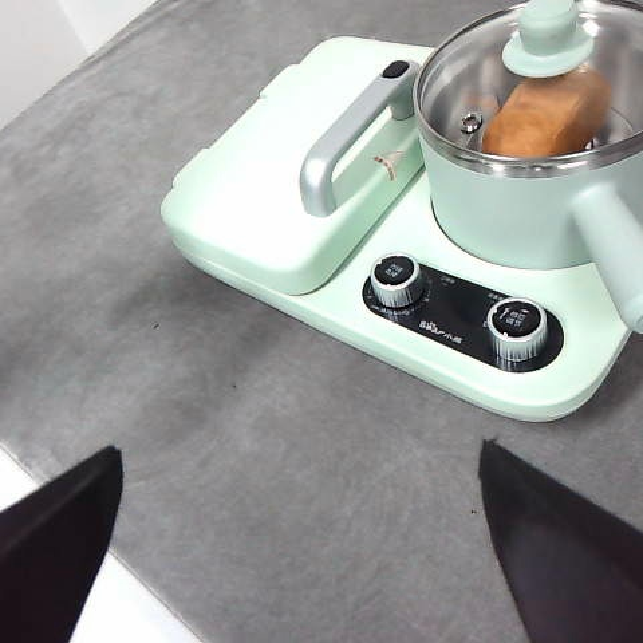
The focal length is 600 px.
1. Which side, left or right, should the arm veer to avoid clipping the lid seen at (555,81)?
left
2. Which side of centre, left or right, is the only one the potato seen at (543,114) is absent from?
left
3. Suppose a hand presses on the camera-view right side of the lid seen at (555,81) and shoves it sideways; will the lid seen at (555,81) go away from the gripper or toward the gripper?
toward the gripper
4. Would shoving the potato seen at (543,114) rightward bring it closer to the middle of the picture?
no
